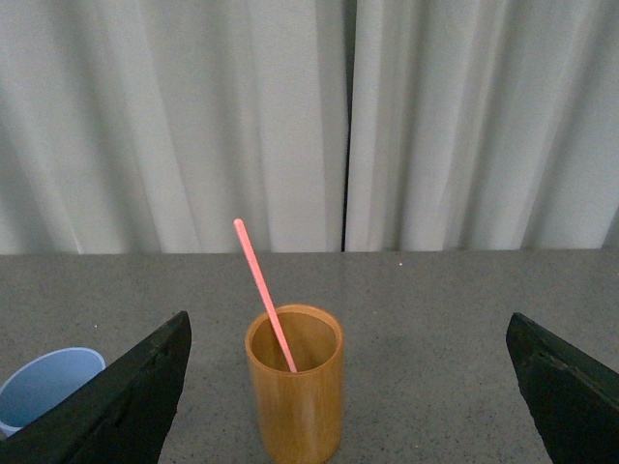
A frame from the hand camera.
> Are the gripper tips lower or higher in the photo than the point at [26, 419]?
higher
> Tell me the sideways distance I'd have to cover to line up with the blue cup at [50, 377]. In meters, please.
left by 0.235 meters
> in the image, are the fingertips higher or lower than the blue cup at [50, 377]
higher
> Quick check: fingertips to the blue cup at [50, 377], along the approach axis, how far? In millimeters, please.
approx. 150 millimeters
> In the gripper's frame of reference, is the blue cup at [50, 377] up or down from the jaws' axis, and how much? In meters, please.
down by 0.203 meters
